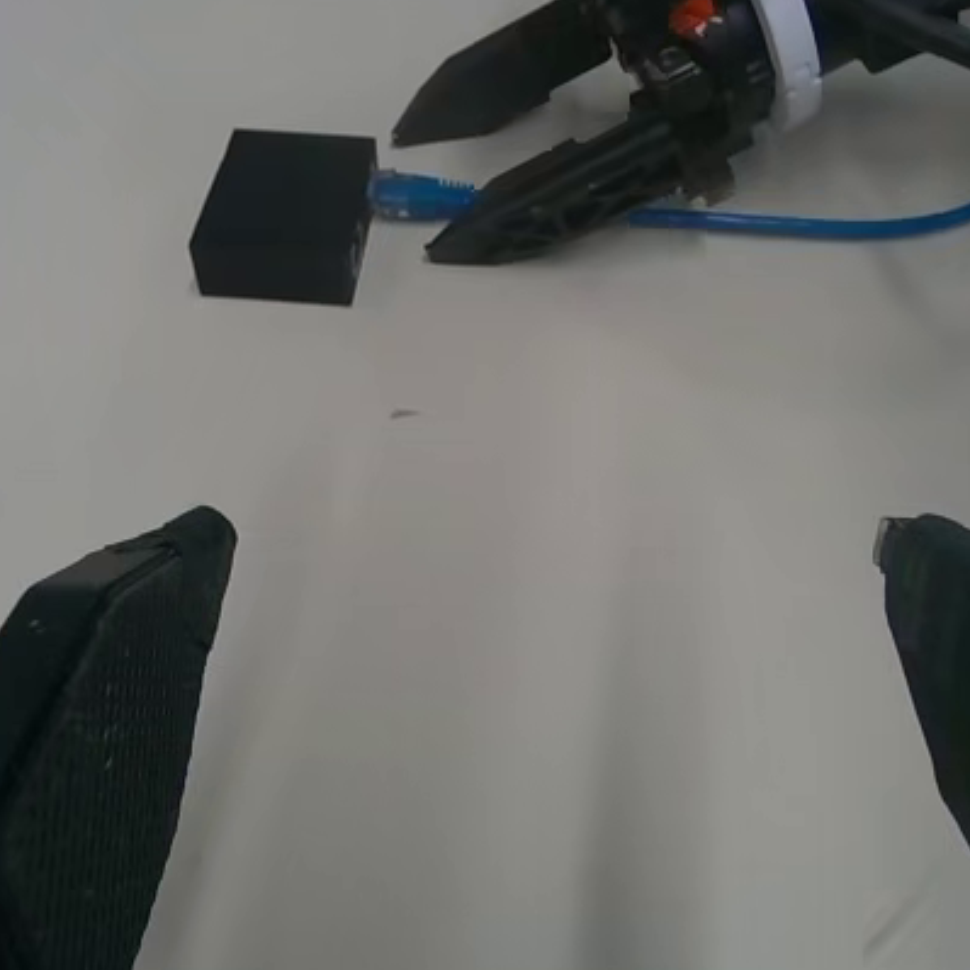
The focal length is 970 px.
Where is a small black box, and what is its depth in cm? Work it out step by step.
Location: (288, 207)
Edge pixels: (203, 210), (367, 222)
Size in the image = √((367 − 203)² + (222 − 210)²) = 164 px
Actual size ≈ 4.5 cm
Depth = focal length × actual size / size in the image = 970 × 4.5 / 164 = 26.6 cm
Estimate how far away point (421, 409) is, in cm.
24.2
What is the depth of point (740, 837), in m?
0.181
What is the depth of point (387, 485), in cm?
22.8
